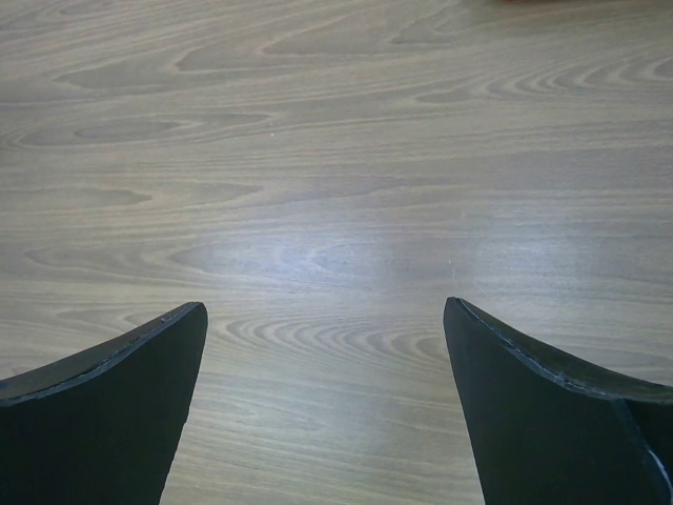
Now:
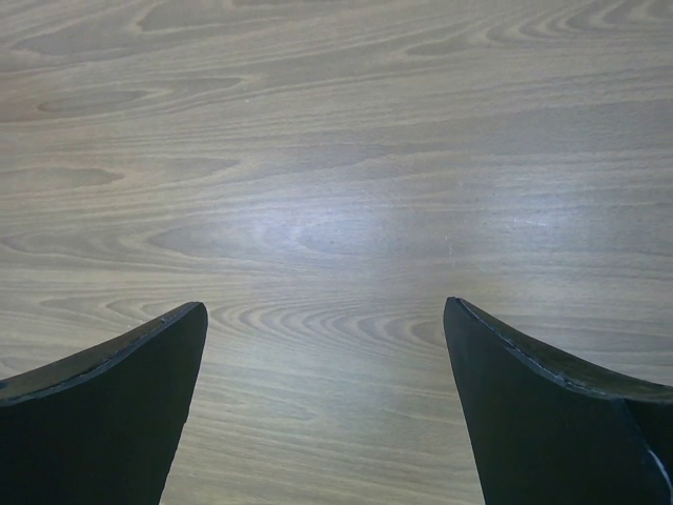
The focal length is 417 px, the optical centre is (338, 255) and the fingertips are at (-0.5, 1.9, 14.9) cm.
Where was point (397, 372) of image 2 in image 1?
[403, 384]
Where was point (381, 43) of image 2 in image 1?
[395, 91]
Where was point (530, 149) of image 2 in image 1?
[524, 186]
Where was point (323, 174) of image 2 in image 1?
[339, 201]
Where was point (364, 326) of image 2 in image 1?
[373, 341]
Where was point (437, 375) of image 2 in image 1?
[440, 387]
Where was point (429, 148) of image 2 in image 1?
[436, 182]
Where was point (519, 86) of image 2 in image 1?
[515, 132]
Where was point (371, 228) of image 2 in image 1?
[382, 251]
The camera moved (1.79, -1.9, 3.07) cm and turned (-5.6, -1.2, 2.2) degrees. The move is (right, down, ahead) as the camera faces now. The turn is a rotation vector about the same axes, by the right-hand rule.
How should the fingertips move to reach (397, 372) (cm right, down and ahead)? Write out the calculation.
Same point in image 1: (403, 384)
Lens distortion: small
Without the rotation = (403, 384) rotated by (5.6, 1.2, -2.2) degrees = (414, 338)
Disparity in y = 338 - 372 = -34 px
Pixels from centre = 338 - 255 = 83 px
Depth = (focal length * move down - pixels from centre * move ahead) / disparity = (417 * (-1.9) - 83 * 3.07) / (-34) = (-792.3 - 254.81) / (-34) = -1047.11 / (-34) = 30.8 cm
Right of the camera = (x - centre x) * depth / focal length = (397 - 338) * 30.8 / 417 = 4.4 cm
Down from the camera = (y - centre y) * depth / focal length = (372 - 255) * 30.8 / 417 = 8.6 cm
From the fingertips = (right, down, depth) - fingertips = (4.4, 8.6, 30.8) - (-0.5, 1.9, 14.9) = (4.9, 6.7, 15.9) cm
Between the fingers? no
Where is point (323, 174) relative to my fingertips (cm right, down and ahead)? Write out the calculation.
Same point in image 1: (339, 201)
Lens distortion: small
Without the rotation = (339, 201) rotated by (5.6, 1.2, -2.2) degrees = (345, 159)
Disparity in x = 345 - 323 = 22 px
Pixels from centre = 345 - 338 = 7 px
Depth = (focal length * move right - pixels from centre * move ahead) / disparity = (417 * 1.79 - 7 * 3.07) / 22 = (746.43 - 21.49) / 22 = 724.94 / 22 = 33.0 cm
Right of the camera = (x - centre x) * depth / focal length = (323 - 338) * 33.0 / 417 = -1.2 cm
Down from the camera = (y - centre y) * depth / focal length = (174 - 255) * 33.0 / 417 = -6.4 cm
From the fingertips = (right, down, depth) - fingertips = (-1.2, -6.4, 33.0) - (-0.5, 1.9, 14.9) = (-0.7, -8.3, 18.1) cm
Between the fingers? no
